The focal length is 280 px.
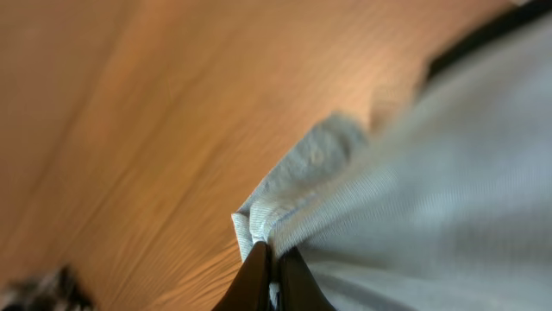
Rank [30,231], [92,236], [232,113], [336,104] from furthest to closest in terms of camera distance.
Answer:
[30,231], [92,236], [232,113], [336,104]

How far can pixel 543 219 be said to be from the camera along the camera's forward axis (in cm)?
22.0

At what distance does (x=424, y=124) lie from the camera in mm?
255

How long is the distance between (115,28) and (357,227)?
462 millimetres

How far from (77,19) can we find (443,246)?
52.4cm

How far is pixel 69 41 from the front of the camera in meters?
0.41

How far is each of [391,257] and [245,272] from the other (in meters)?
0.22

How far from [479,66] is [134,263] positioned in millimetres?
585

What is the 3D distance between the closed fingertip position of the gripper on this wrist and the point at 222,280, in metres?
0.37

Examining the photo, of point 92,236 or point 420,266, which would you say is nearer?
point 420,266

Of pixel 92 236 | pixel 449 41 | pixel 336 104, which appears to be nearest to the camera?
pixel 449 41

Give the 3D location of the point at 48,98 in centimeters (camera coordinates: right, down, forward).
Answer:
(-38.1, -9.4, 47.0)

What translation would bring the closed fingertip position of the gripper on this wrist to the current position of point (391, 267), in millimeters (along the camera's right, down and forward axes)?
(106, 67, 156)

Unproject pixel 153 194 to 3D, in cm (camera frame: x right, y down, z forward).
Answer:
(-19.7, 6.7, 46.1)

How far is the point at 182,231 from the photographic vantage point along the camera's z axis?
444mm

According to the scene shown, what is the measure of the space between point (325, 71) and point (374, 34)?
60mm

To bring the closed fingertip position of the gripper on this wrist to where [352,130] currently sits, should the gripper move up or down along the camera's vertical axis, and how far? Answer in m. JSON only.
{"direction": "up", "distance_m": 0.060}

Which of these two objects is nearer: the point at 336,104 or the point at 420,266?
the point at 420,266

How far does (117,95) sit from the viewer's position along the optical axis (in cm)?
46.6

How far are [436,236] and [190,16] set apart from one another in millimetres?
386

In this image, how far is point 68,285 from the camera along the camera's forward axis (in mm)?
604

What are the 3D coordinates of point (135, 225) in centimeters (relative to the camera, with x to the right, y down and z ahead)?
(-24.4, 12.5, 49.4)

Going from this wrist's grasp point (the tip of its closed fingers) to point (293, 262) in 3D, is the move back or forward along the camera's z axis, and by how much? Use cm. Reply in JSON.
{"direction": "back", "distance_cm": 1.9}

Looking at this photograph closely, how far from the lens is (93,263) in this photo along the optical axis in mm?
576

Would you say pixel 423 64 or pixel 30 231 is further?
pixel 30 231

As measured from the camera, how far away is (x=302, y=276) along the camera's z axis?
0.221ft

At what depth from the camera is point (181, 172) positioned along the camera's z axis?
0.42m
